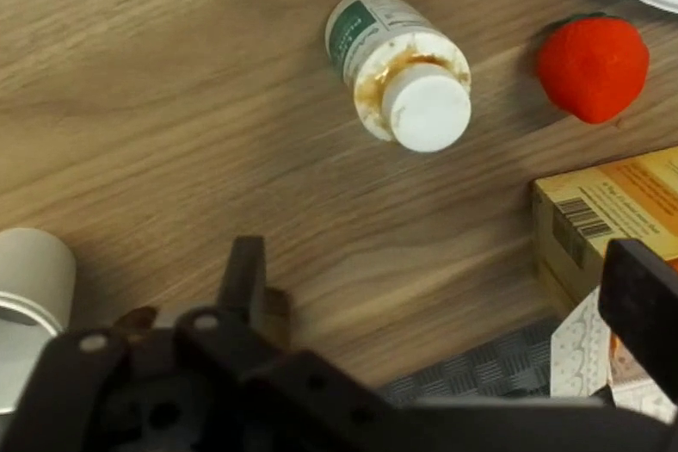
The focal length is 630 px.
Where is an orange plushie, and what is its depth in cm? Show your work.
Position in the image: (594, 55)
Endpoints: (557, 29), (630, 102)
Span in the image = √((630 − 557)² + (102 − 29)²) = 103 px
True span ≈ 4.3 cm
Depth = focal length × true span / span in the image = 630 × 4.3 / 103 = 26.3 cm
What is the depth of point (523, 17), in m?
0.290
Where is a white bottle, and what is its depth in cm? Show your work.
Position in the image: (400, 64)
Endpoints: (352, 95), (452, 42)
Span in the image = √((452 − 352)² + (95 − 42)²) = 113 px
True span ≈ 3.8 cm
Depth = focal length × true span / span in the image = 630 × 3.8 / 113 = 21.2 cm
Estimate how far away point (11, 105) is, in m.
0.278
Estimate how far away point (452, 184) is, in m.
0.326
